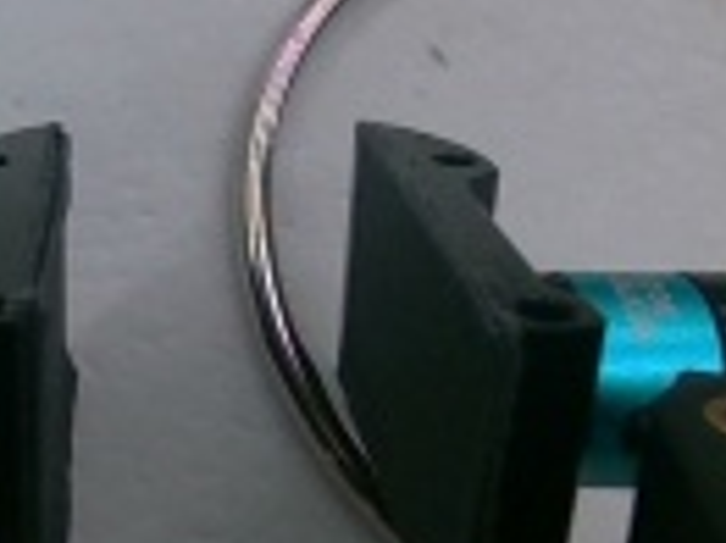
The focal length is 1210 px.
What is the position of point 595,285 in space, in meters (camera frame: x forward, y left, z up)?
(0.089, -0.016, -0.001)

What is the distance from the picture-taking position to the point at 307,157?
122 mm

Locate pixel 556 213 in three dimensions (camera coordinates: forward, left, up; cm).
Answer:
(12.6, -1.9, 0.6)

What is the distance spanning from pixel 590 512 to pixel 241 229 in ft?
0.131

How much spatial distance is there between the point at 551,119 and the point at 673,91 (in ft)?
0.047

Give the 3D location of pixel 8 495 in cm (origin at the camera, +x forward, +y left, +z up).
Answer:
(7.2, 2.2, -1.4)

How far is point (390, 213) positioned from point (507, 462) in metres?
0.023

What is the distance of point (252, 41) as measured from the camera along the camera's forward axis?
0.411 feet

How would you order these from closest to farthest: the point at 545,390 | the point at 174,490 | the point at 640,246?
the point at 545,390
the point at 174,490
the point at 640,246

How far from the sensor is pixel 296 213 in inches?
4.70

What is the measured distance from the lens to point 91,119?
4.62 inches

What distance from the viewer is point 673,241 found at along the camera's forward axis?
5.06 inches

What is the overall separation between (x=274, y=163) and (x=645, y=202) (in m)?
0.038

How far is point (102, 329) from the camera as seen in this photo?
0.361ft

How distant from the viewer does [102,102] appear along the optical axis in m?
0.118

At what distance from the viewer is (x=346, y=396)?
0.370ft

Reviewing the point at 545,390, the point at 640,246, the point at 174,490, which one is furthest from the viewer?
the point at 640,246

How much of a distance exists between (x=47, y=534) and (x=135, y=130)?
0.052m

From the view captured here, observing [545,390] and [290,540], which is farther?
[290,540]

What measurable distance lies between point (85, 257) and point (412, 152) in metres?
0.034

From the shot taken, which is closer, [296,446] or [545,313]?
[545,313]

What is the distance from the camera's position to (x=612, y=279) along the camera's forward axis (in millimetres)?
90
